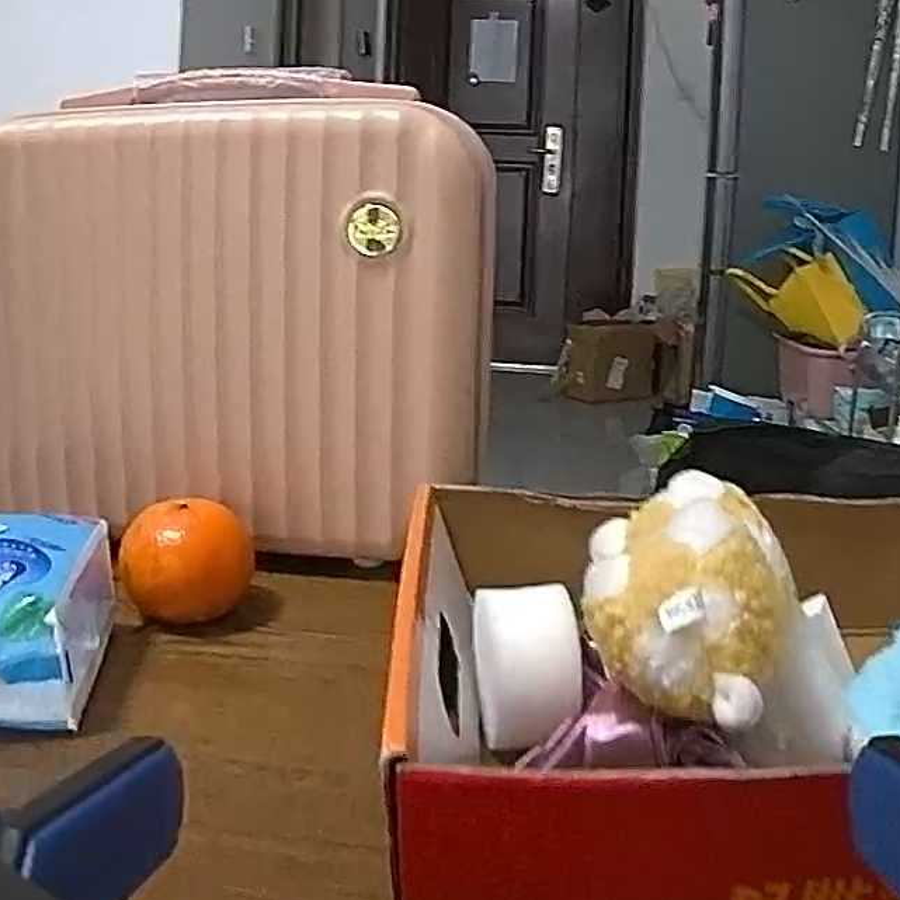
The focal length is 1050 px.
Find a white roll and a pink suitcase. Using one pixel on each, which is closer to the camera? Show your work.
White roll: at (524, 646), depth ≈ 35.2 cm
Pink suitcase: at (205, 330), depth ≈ 49.6 cm
Depths: 35.2 < 49.6
Answer: white roll
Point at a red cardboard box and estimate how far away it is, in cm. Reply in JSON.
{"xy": [753, 864], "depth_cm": 25.4}
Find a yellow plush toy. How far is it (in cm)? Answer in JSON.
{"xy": [690, 618], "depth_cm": 26.9}
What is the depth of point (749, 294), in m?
2.853
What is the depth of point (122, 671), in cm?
42.2
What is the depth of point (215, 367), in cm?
50.0
